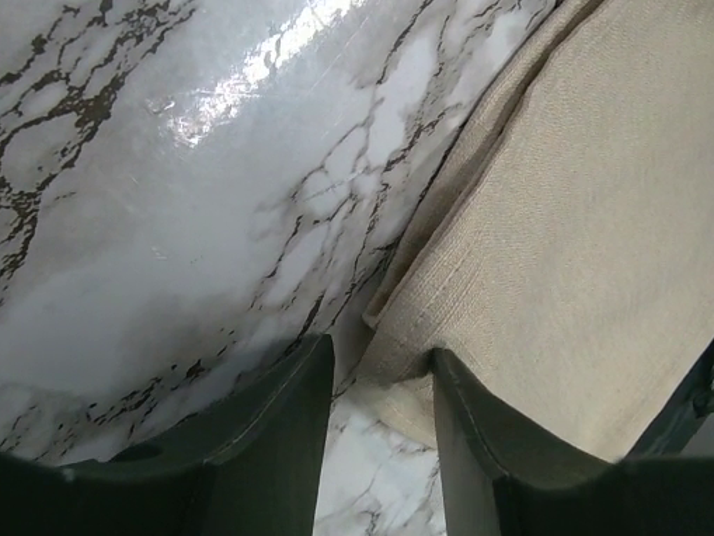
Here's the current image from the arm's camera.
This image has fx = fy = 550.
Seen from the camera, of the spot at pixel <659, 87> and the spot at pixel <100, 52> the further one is the spot at pixel <659, 87>.
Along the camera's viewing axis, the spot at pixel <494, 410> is 9 centimeters out.
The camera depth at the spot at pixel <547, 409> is 23 centimeters.
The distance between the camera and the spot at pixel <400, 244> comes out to 16 centimeters.
